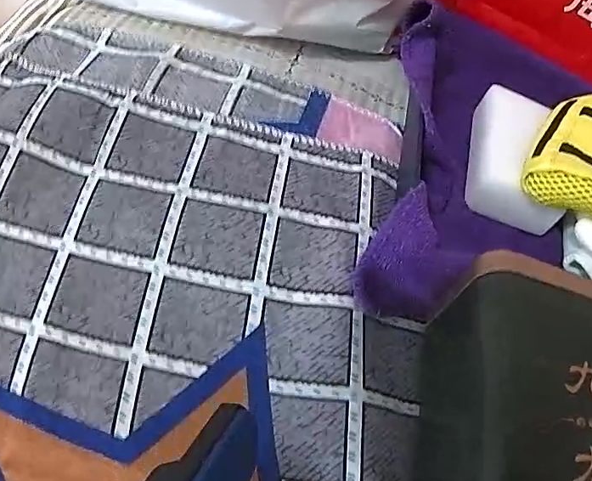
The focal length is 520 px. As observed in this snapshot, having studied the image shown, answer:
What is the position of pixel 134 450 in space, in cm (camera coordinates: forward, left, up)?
(16.8, 6.0, -7.1)

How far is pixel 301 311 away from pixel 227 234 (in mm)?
46

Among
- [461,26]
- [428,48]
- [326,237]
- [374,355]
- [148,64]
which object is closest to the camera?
[374,355]

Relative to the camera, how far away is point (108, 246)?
20.9cm

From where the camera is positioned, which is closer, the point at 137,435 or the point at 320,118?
the point at 137,435

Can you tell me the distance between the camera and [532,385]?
0.494 ft

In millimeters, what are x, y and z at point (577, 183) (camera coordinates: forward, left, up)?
(220, -131, 29)

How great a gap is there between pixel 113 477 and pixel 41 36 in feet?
0.749

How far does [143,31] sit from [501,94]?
212mm

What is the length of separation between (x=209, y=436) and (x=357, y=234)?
15.1 centimetres

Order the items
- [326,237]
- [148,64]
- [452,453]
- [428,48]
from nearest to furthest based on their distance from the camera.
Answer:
[452,453], [326,237], [148,64], [428,48]

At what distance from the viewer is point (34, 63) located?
0.800 feet

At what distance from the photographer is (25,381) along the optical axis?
0.169 metres

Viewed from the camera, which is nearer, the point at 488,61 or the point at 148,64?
the point at 148,64

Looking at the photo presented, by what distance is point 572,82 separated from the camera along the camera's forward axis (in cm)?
32.7

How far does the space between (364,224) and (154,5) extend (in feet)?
0.596

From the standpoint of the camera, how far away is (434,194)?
0.835 feet

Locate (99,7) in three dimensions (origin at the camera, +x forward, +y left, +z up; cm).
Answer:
(28.2, 12.8, 13.9)

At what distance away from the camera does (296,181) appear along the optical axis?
0.252m

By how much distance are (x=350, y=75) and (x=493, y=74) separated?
0.337 ft

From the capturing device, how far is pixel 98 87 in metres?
0.246

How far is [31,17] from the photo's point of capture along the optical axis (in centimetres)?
26.8

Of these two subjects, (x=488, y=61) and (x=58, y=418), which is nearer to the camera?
(x=58, y=418)
